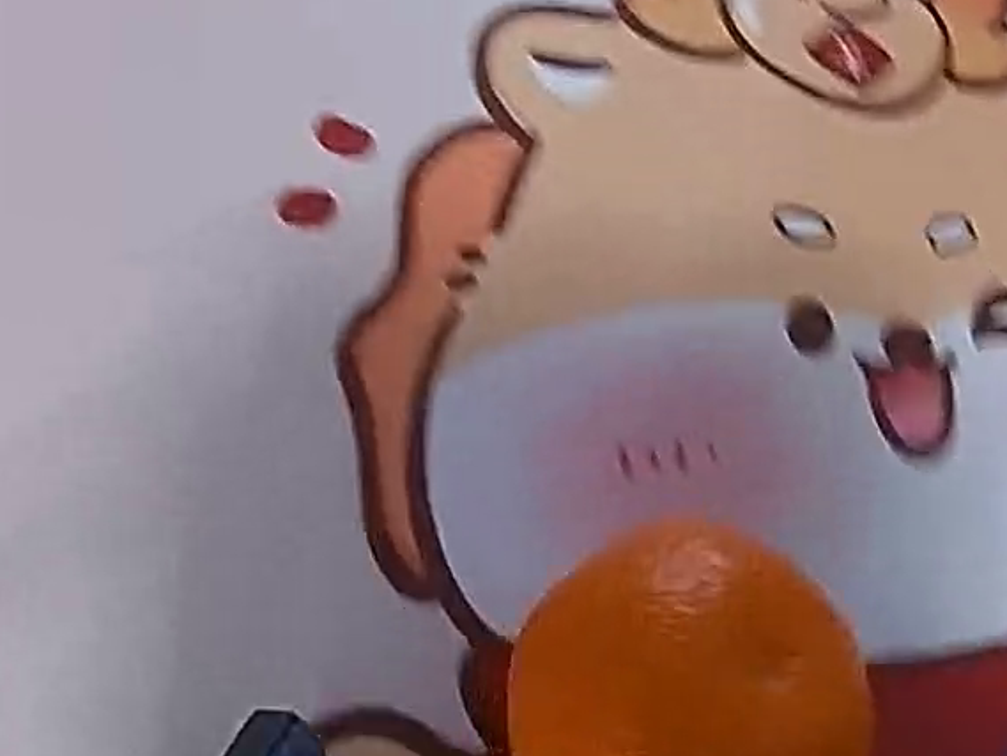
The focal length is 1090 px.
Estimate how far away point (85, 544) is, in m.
0.132
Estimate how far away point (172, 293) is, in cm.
14.7
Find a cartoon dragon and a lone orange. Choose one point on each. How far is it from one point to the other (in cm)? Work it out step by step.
Cartoon dragon: pixel (839, 383), depth ≈ 17.8 cm
Lone orange: pixel (692, 710), depth ≈ 11.9 cm
Difference across the image ≈ 4.8 cm
Depth difference = 17.8 - 11.9 = 5.9 cm
Total distance = √(difference across the image² + depth difference²) = √(4.8² + 5.9²) = 7.6 cm
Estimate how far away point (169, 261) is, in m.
0.148
